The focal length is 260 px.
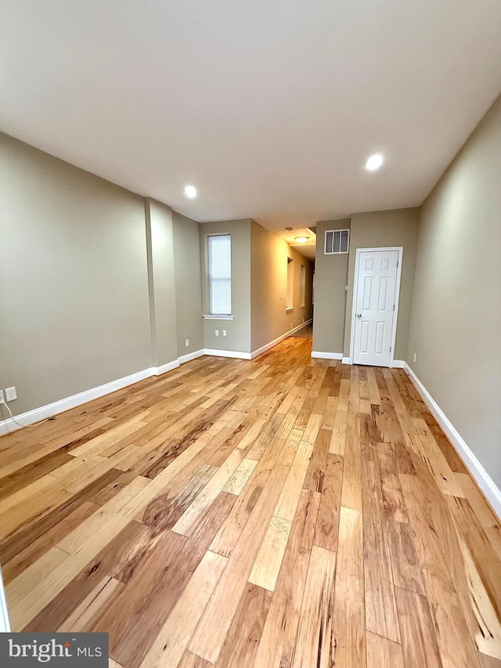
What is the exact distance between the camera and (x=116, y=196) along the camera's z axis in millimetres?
3275

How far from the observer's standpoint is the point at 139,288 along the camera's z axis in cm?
370

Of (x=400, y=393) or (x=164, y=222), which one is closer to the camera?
(x=400, y=393)

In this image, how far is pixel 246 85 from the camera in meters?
1.74

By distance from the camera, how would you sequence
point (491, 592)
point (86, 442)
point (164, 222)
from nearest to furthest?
point (491, 592), point (86, 442), point (164, 222)

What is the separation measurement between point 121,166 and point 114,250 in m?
0.95

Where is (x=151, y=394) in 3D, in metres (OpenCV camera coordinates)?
(-1.24, 0.75, 3.29)

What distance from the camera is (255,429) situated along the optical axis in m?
2.45

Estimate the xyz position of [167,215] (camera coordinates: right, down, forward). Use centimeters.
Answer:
(-129, -183, 407)

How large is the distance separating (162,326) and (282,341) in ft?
11.5

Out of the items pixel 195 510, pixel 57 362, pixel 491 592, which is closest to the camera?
pixel 491 592

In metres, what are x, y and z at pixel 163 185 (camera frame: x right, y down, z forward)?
(-1.10, -1.86, 3.31)

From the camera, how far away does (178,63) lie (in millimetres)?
1573

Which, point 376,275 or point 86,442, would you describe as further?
point 376,275

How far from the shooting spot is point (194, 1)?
1252 millimetres

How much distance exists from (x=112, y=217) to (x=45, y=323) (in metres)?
1.52

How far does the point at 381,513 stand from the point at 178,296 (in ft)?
13.0

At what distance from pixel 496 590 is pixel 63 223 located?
4053 millimetres

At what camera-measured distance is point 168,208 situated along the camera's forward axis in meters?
4.10

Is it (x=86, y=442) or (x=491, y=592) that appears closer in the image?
(x=491, y=592)

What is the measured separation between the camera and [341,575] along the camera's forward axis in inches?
46.6

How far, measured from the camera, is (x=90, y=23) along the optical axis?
1347mm

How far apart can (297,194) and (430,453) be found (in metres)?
3.32
